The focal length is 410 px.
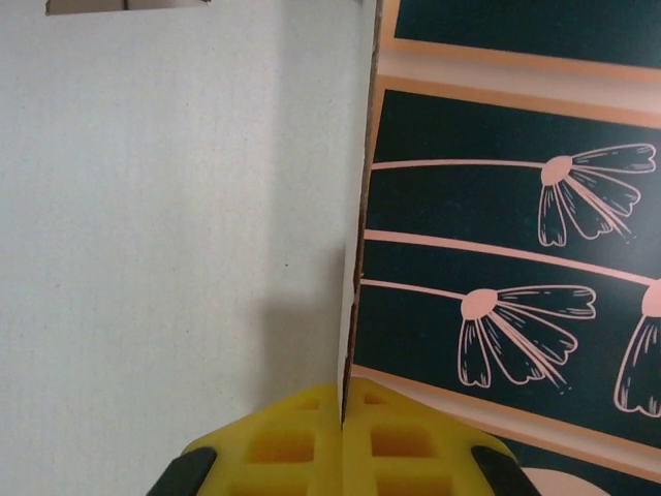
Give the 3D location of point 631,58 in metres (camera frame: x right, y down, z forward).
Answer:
(0.240, -0.154, 0.322)

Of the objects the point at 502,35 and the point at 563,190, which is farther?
the point at 563,190

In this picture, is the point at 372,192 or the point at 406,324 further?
the point at 406,324

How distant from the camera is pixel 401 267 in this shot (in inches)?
17.04

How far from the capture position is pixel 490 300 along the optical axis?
0.420 m

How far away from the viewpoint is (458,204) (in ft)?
1.297

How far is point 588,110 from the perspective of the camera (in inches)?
13.43

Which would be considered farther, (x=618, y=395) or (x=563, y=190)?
(x=618, y=395)

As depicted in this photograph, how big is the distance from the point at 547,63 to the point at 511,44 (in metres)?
0.034

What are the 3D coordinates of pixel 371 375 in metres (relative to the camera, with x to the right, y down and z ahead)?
(0.049, 0.148, 0.490)

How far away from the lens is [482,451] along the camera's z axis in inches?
2.48

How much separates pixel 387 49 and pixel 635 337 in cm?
36.4

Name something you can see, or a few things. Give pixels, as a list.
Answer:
- paper box (177,207)

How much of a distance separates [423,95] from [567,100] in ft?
0.394

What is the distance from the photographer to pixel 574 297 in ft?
1.301

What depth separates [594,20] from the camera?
1.050 ft

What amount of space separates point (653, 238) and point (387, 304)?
0.253 metres

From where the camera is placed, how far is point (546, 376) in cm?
43.2
